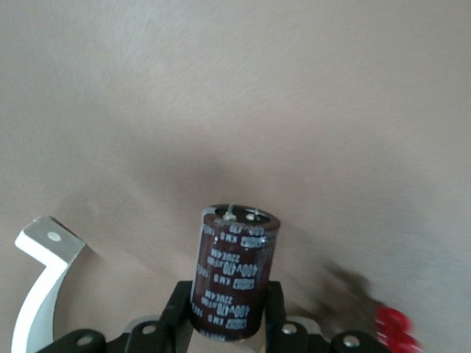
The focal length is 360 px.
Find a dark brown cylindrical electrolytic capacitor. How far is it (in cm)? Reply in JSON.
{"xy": [238, 233], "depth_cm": 12.0}
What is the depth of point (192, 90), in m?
0.166
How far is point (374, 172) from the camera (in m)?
0.171
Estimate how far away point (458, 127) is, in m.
0.167
